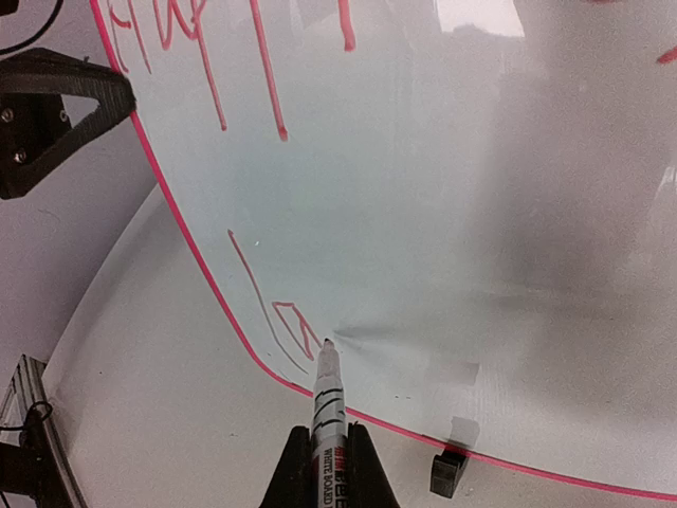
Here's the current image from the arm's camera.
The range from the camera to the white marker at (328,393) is 10.9 centimetres.
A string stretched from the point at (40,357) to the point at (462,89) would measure 63.8 centimetres.
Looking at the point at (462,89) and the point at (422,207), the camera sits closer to the point at (462,89).
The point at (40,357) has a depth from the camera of 43.3 centimetres.
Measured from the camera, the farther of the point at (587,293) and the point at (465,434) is the point at (465,434).
